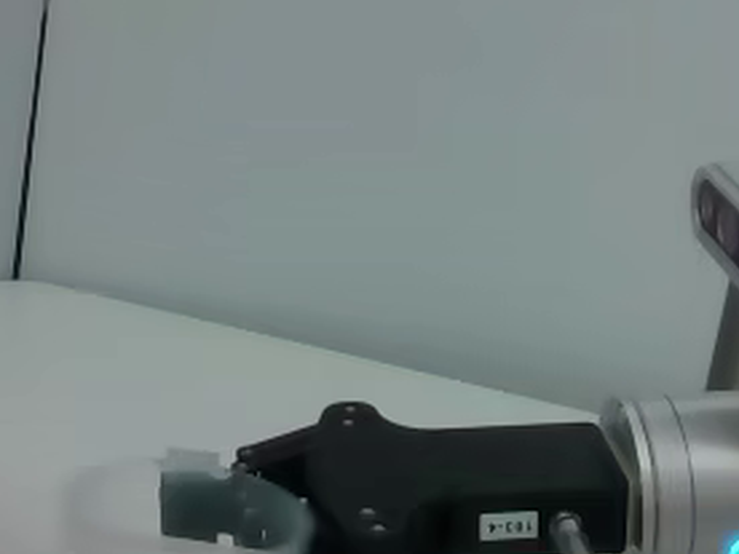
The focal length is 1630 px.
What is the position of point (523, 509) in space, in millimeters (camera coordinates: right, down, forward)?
(46, 70, 499)

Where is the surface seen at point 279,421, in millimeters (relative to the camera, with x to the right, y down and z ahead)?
(-43, 70, 786)

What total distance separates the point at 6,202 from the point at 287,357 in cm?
19.4

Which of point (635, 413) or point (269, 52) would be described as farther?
point (269, 52)

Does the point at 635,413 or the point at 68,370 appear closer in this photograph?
the point at 635,413

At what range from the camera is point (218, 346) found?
88.9 cm

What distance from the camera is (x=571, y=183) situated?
0.896 meters

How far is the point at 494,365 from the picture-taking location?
36.41 inches

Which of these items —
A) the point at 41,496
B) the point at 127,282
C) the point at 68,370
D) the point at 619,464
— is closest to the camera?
the point at 619,464

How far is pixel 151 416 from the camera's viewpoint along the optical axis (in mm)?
759

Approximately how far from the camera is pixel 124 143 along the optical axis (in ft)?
3.076

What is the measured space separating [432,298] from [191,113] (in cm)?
17.3

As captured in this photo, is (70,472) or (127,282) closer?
(70,472)

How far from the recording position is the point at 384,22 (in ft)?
2.935

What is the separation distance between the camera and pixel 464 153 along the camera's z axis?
35.53 inches

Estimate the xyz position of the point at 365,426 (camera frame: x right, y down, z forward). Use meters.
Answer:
(-0.001, 0.048, 0.524)

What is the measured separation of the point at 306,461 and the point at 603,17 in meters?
0.434

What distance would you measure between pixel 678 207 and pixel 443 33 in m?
0.156

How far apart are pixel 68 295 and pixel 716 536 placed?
0.533 m

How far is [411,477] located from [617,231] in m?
0.423

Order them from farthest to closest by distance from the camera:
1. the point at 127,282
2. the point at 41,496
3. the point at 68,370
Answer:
the point at 127,282
the point at 68,370
the point at 41,496

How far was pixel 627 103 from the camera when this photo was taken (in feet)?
2.890

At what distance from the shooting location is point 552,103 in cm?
88.8
